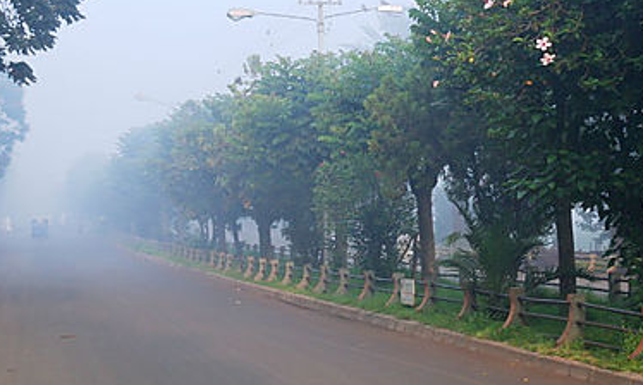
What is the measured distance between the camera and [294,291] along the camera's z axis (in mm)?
32825

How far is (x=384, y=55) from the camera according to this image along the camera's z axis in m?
27.3

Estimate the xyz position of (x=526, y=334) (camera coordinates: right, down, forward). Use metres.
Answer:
(3.45, 2.38, 17.21)

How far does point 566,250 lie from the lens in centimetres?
2098

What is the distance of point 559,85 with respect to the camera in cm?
1647

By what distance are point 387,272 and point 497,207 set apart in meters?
6.56

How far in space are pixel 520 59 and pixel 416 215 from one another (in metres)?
14.3

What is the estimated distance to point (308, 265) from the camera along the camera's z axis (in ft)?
115

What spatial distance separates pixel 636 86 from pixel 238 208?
37731 millimetres

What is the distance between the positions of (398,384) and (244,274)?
30133mm

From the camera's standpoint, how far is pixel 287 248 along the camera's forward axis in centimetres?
4708

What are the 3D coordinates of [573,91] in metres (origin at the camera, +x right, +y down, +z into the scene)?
(4.00, -1.60, 16.22)

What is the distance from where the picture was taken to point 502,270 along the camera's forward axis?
66.7 feet

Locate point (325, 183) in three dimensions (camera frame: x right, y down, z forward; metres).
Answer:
(0.17, -0.29, 32.61)

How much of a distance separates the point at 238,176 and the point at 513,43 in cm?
2965

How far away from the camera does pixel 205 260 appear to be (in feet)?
184

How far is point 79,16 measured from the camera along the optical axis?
3026 centimetres
